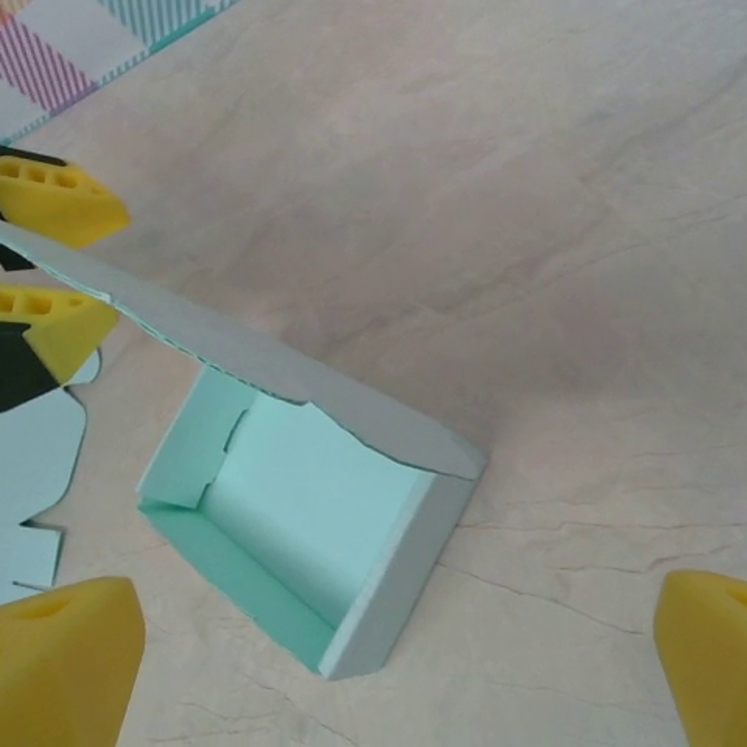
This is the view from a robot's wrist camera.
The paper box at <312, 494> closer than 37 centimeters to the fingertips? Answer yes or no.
Yes.
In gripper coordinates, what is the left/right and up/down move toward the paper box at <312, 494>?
3.9 centimeters left / 11.5 centimeters down.
